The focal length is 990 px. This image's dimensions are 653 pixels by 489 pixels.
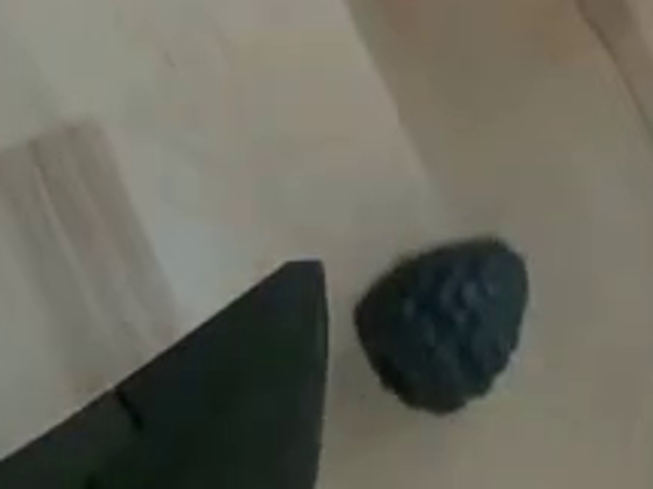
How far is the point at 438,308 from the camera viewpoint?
0.470 feet

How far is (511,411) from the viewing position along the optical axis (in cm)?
15.7

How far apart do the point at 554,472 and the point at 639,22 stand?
0.247ft

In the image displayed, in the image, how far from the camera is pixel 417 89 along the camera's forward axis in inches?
6.36

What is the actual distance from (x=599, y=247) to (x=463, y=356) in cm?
3.3

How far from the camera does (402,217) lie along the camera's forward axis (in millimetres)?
160

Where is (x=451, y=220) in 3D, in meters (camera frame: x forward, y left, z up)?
(0.160, -0.020, 0.004)

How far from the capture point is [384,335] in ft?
0.485

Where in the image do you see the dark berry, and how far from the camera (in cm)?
(444, 323), 14.3 cm

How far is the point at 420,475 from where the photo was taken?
0.157m

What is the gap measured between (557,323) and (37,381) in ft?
0.266

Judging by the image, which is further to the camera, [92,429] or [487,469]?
[487,469]

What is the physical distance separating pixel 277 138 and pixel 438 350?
0.145 feet

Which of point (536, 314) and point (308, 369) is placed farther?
point (536, 314)

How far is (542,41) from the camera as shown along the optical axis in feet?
0.529

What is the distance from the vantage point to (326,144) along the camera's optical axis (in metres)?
0.161

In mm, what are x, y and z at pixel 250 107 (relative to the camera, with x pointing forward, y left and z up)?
(162, 12, 22)

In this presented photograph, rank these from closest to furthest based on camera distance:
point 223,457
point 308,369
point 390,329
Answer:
point 223,457, point 308,369, point 390,329
